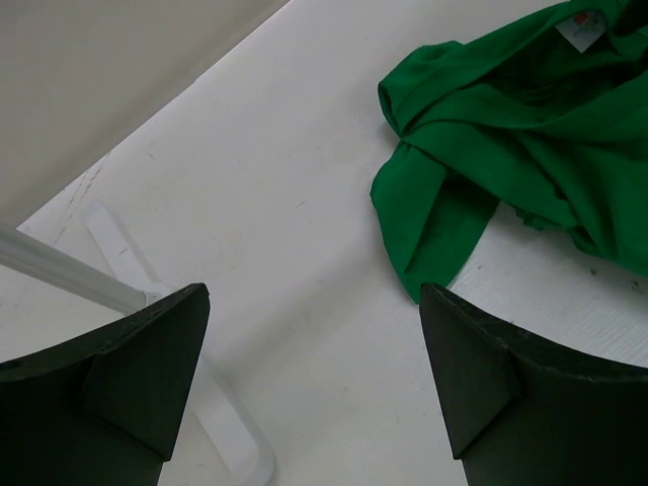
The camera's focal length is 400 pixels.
Report the depth value at the surface at [402, 243]. In cm, please. Number only.
Answer: 32.8
Check which of the surface at [432, 93] and the surface at [311, 49] is farther from the camera.
Answer: surface at [311, 49]
What's the distance from my viewpoint to the surface at [550, 426]? In cm, please. Number only.
Answer: 6.4
